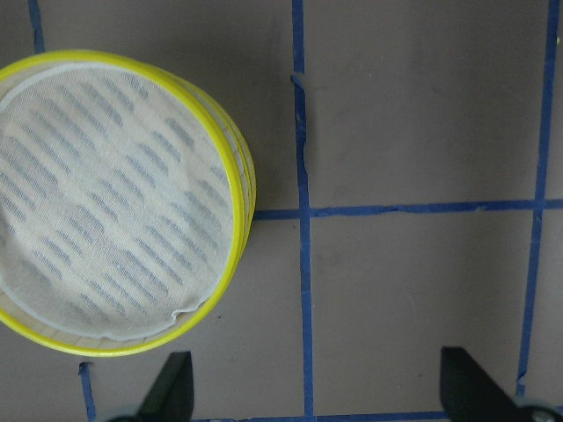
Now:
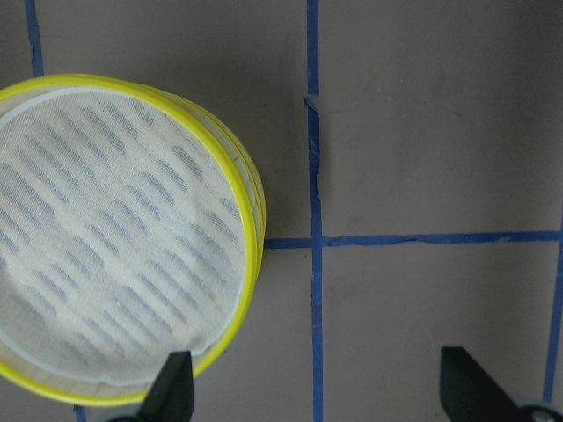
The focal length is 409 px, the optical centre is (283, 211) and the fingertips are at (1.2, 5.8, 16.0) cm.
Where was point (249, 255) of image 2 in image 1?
[236, 219]
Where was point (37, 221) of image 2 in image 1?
[42, 190]
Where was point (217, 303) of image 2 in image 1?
[210, 265]
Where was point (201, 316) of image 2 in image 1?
[194, 276]
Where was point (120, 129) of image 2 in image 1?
[117, 103]
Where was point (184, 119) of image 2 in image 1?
[176, 91]
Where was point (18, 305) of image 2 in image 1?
[25, 269]
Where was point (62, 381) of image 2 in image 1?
[67, 336]
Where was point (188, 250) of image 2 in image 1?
[182, 215]
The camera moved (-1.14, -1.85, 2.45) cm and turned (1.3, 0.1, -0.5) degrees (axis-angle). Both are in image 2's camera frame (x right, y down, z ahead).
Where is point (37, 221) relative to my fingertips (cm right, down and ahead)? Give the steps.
Match in image 1: (42, 190)
Lens distortion: small
Without the rotation = (42, 190) rotated by (-1.3, -0.1, 0.5) degrees = (41, 197)
Parallax in y = 197 - 221 = -24 px
Pixels from centre = 197 - 211 = -14 px
Depth = (focal length * move down - pixels from centre * move ahead) / parallax = (409 * (-1.85) - (-14) * 2.45) / (-24) = (-756.65 - (-34.3)) / (-24) = -722.35 / (-24) = 30.1 cm
Right of the camera = (x - centre x) * depth / focal length = (37 - 283) * 30.1 / 409 = -18.1 cm
Down from the camera = (y - centre y) * depth / focal length = (221 - 211) * 30.1 / 409 = 0.7 cm
From the fingertips = (right, down, depth) - fingertips = (-18.1, 0.7, 30.1) - (1.2, 5.8, 16.0) = (-19.3, -5.1, 14.1) cm
Is that point where the fingertips would close? no
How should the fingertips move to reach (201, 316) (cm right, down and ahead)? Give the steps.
Match in image 1: (194, 276)
Lens distortion: small
Without the rotation = (194, 276) rotated by (-1.3, -0.1, 0.5) degrees = (192, 285)
Parallax in y = 285 - 316 = -31 px
Pixels from centre = 285 - 211 = 74 px
Depth = (focal length * move down - pixels from centre * move ahead) / parallax = (409 * (-1.85) - 74 * 2.45) / (-31) = (-756.65 - 181.3) / (-31) = -937.95 / (-31) = 30.3 cm
Right of the camera = (x - centre x) * depth / focal length = (201 - 283) * 30.3 / 409 = -6.1 cm
Down from the camera = (y - centre y) * depth / focal length = (316 - 211) * 30.3 / 409 = 7.8 cm
From the fingertips = (right, down, depth) - fingertips = (-6.1, 7.8, 30.3) - (1.2, 5.8, 16.0) = (-7.3, 2.0, 14.3) cm
Is that point where the fingertips would close? no
